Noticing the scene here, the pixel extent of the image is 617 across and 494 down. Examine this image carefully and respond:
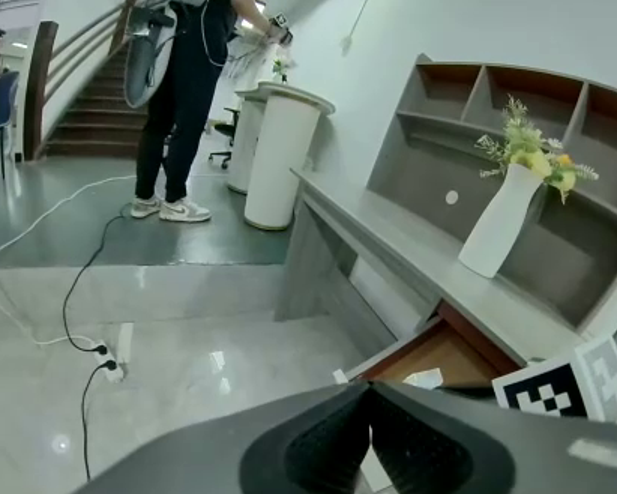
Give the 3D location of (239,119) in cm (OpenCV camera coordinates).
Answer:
(-56.8, -99.8, 171.2)

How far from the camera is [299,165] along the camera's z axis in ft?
4.148

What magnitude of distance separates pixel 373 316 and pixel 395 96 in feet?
3.386

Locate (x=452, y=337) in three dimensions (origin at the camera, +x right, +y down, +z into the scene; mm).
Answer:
(261, 166, 340)

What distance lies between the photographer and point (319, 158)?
5.113ft

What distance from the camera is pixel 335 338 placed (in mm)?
1079

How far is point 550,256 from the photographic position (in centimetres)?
38.6

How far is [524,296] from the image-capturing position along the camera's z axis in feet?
1.138

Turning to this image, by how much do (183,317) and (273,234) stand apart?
628mm

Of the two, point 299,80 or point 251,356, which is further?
point 299,80

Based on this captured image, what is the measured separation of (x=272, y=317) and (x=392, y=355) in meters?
0.899

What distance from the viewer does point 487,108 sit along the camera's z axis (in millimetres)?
529

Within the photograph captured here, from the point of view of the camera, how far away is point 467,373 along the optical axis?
0.281 m

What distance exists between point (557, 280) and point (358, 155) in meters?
1.081

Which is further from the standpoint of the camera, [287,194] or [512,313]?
[287,194]

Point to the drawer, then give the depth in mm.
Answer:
(443, 350), 327 mm

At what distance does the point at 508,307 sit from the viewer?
0.278 meters

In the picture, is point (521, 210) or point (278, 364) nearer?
point (521, 210)
